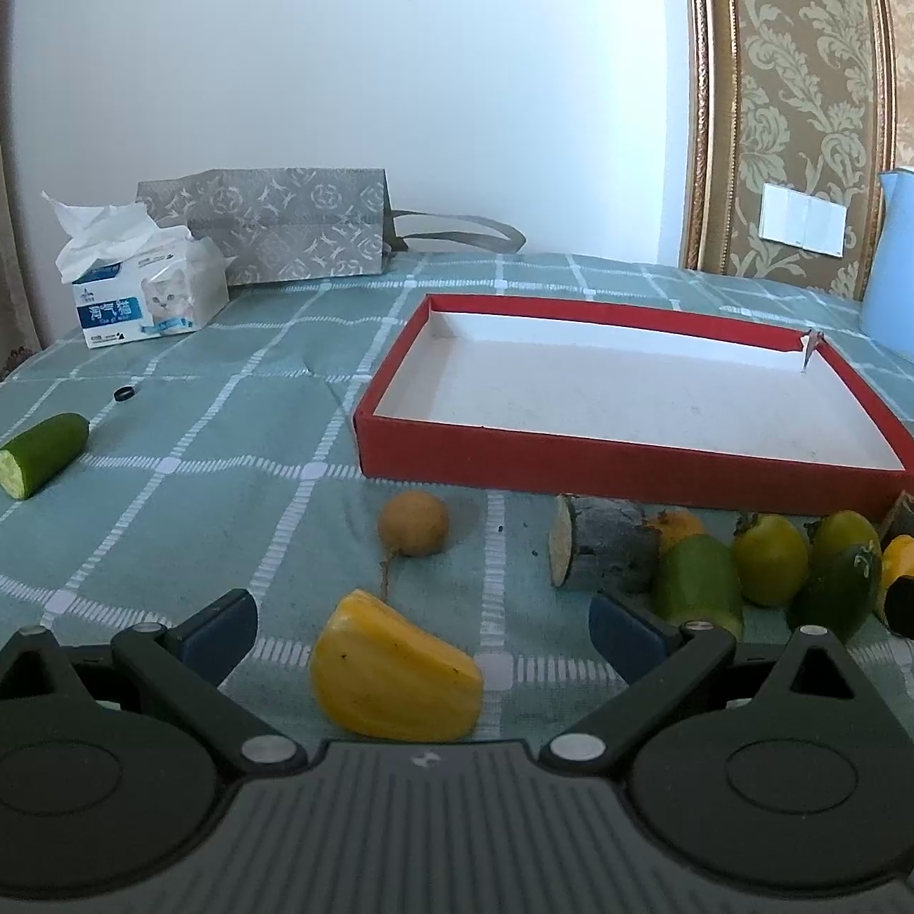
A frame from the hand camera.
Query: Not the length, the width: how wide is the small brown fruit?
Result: 28 mm
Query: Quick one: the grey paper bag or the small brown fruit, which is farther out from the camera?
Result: the grey paper bag
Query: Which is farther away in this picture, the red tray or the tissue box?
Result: the tissue box
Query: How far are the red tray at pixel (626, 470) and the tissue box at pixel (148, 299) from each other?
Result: 415 mm
